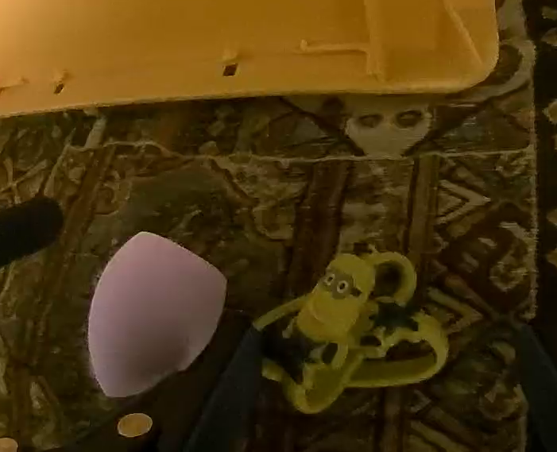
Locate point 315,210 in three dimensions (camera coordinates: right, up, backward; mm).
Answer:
(12, 5, -162)

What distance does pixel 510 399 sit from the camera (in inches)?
4.67

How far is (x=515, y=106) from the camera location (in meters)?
0.16

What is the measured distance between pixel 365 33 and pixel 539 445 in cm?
14.2

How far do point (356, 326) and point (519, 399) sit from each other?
5.3 centimetres

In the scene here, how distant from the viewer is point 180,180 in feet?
0.60

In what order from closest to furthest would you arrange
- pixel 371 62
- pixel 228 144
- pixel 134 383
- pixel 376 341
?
1. pixel 376 341
2. pixel 134 383
3. pixel 371 62
4. pixel 228 144

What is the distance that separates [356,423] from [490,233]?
0.07 metres

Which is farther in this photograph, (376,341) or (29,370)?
(29,370)

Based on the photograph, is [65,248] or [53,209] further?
[65,248]

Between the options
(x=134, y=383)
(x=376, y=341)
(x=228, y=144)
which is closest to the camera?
(x=376, y=341)

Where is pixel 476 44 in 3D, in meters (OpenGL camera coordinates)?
(0.066, 0.063, -0.150)

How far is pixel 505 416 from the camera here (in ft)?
0.38

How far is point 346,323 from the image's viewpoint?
0.11 metres

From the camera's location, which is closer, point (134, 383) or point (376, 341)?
point (376, 341)

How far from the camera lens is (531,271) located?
0.13 meters

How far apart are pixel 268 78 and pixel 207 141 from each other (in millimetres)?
35

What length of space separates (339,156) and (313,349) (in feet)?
0.25

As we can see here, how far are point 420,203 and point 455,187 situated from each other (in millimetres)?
13

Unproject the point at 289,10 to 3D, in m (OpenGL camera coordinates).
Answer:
(0.001, 0.073, -0.156)

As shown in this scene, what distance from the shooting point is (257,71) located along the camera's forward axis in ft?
0.58

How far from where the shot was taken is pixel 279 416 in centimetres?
13.6

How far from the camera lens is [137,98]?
0.637ft
